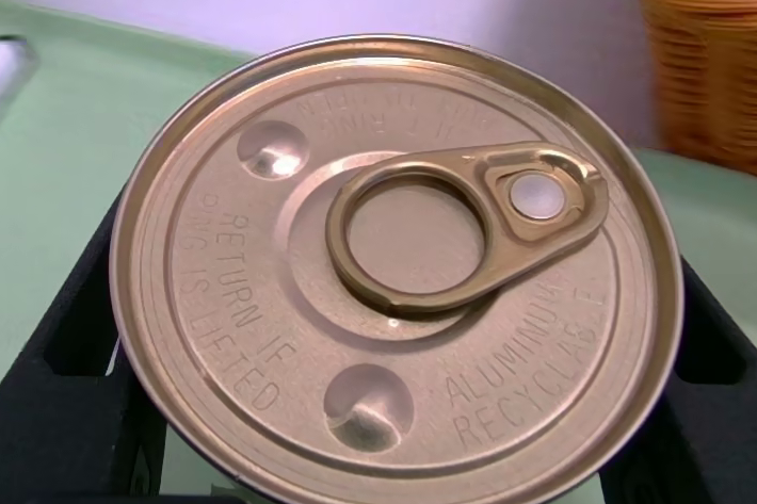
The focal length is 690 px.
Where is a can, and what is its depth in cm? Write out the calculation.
Pixel: (397, 278)
Edge pixels: (111, 282), (680, 282)
Size in the image = 680 - 111 = 569 px
Physical size ≈ 6.7 cm
Distance = focal length × physical size / size in the image = 690 × 6.7 / 569 = 8.1 cm
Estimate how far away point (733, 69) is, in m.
0.154
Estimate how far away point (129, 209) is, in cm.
8.6
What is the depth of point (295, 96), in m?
0.096
